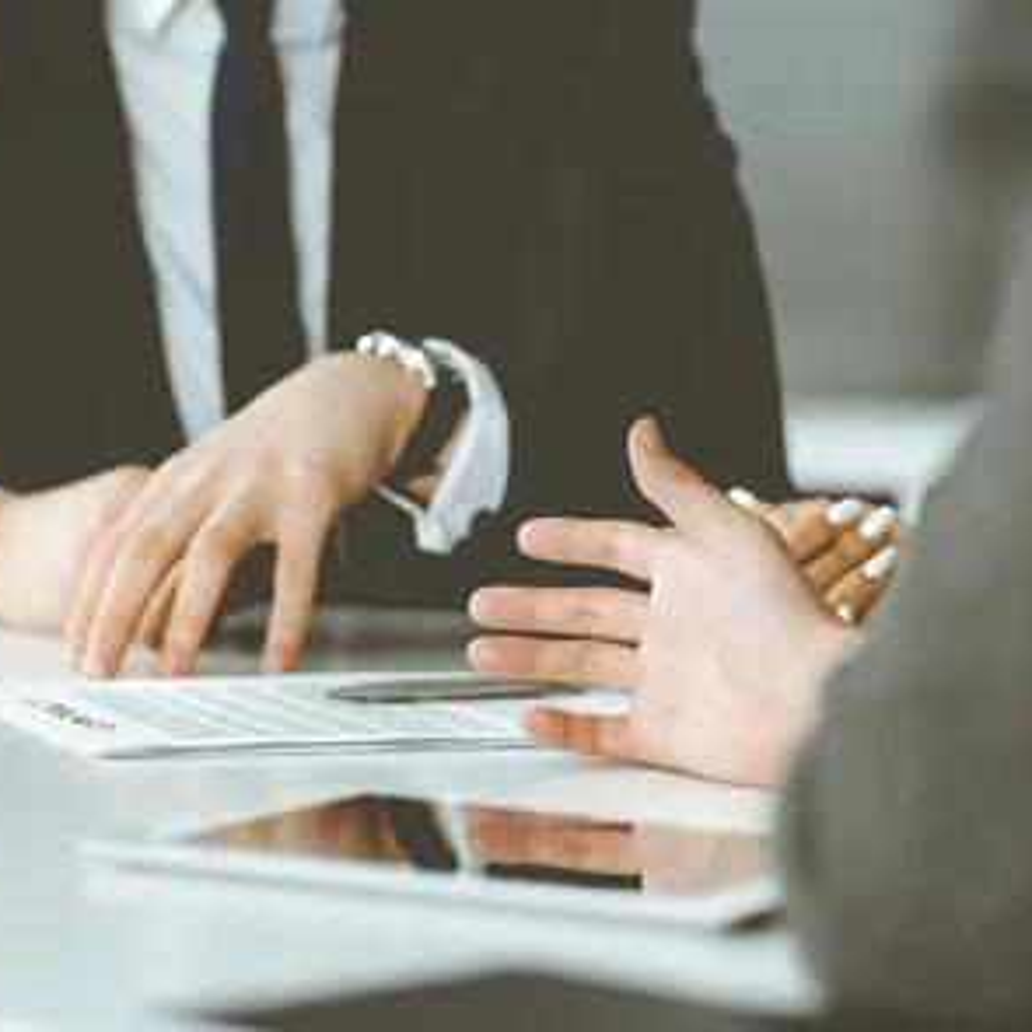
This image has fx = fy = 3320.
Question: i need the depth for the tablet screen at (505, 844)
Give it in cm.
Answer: Estimated at 107.1 cm.

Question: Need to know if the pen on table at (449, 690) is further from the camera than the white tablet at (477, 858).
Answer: yep

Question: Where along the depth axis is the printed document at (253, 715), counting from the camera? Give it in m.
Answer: Depth: 1.311 m.

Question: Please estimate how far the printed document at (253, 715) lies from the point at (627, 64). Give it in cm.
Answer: About 84.2 cm.

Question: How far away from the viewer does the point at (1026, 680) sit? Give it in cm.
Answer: 88.1 cm.

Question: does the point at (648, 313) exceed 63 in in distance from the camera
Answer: yep

